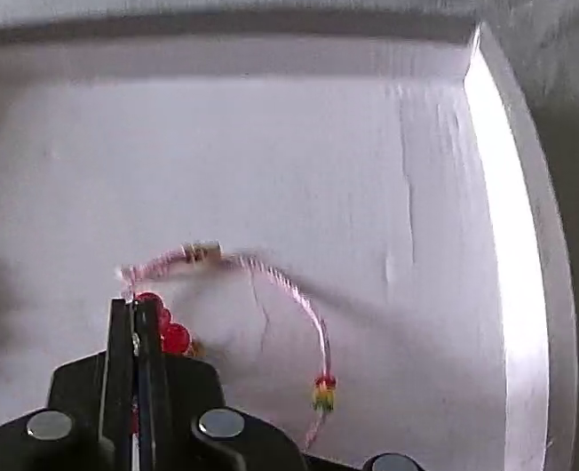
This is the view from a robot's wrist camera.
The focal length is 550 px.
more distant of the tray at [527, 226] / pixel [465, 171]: Pixel [465, 171].
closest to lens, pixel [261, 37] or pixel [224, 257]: Pixel [224, 257].
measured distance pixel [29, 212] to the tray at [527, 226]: 0.186 m.
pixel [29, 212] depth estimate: 0.202 m.
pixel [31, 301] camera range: 0.181 m.
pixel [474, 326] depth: 0.176 m.
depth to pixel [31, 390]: 0.163 m.
